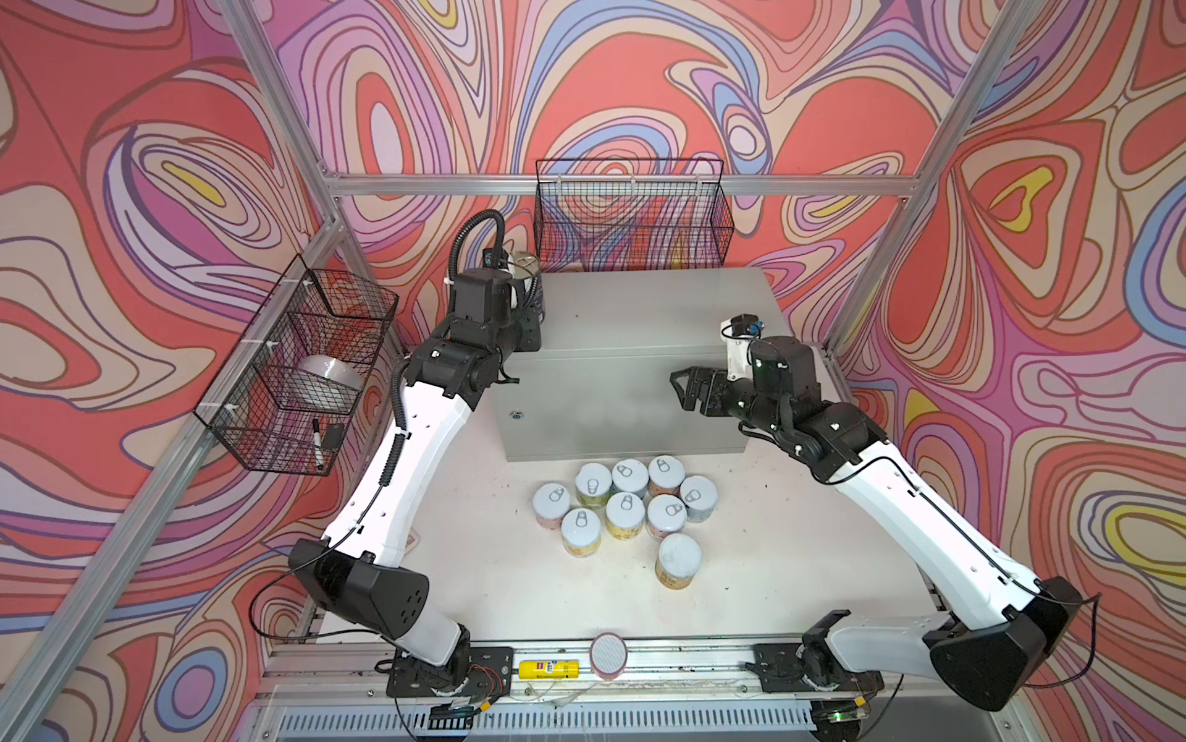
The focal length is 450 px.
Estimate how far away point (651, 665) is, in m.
0.767
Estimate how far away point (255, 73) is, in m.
0.747
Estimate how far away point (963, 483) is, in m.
0.828
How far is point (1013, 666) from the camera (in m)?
0.382
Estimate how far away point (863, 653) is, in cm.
59.2
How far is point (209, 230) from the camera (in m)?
0.655
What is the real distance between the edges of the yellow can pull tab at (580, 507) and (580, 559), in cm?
9.4
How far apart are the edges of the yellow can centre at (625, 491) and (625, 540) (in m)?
0.092
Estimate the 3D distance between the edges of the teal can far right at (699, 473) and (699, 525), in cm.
10.3
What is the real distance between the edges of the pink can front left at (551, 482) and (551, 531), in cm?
9.3
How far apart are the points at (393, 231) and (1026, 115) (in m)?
1.173
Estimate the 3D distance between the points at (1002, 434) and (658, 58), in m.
0.859
